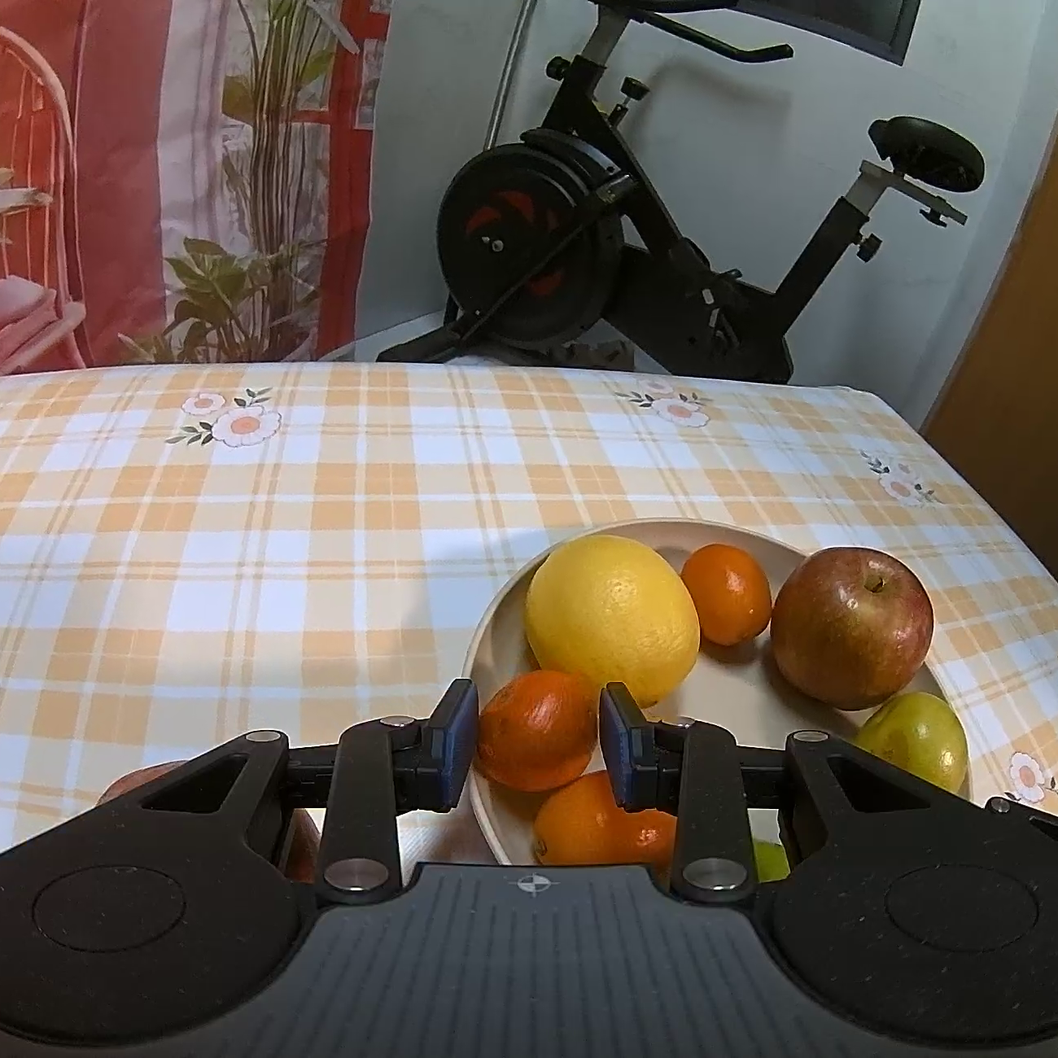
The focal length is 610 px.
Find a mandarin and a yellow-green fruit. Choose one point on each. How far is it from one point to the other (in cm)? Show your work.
Mandarin: pixel (538, 731), depth ≈ 15.4 cm
Yellow-green fruit: pixel (915, 741), depth ≈ 16.5 cm
Difference in the image plane ≈ 12.5 cm
Depth difference = 16.5 − 15.4 = 1.1 cm
Total distance = √(difference in the image plane² + depth difference²) = √(12.5² + 1.1²) = 12.5 cm
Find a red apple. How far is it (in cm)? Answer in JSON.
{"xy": [851, 627], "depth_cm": 18.7}
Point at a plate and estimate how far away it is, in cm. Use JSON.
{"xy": [487, 644], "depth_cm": 19.3}
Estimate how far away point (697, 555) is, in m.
0.233
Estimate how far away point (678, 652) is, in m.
0.181
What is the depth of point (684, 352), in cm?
114.9
